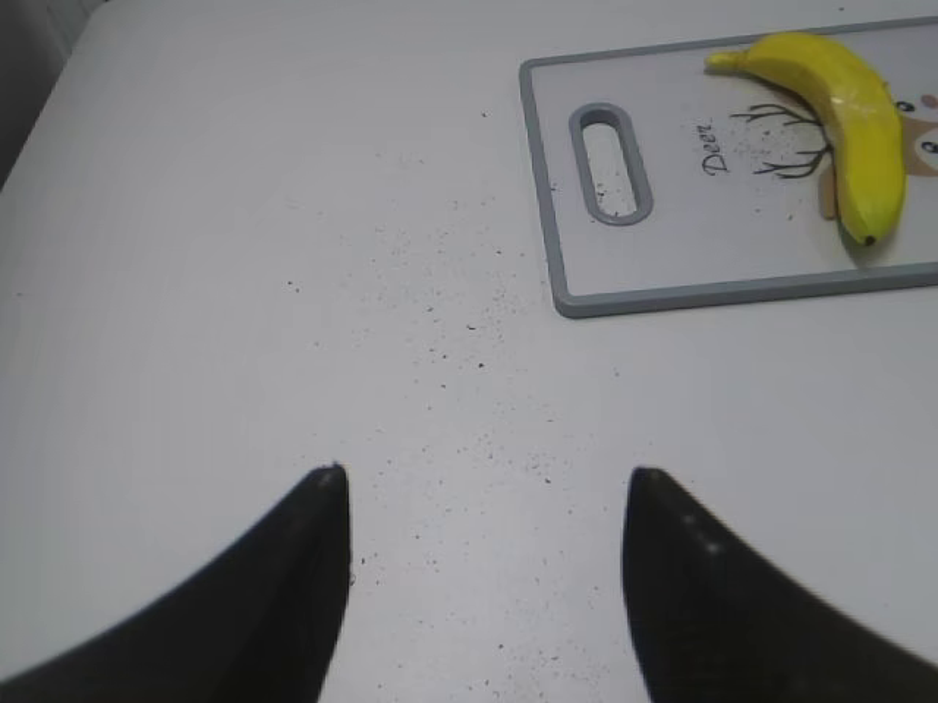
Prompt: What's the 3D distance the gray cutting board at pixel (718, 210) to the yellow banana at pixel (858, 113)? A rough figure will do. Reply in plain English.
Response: ~9 centimeters

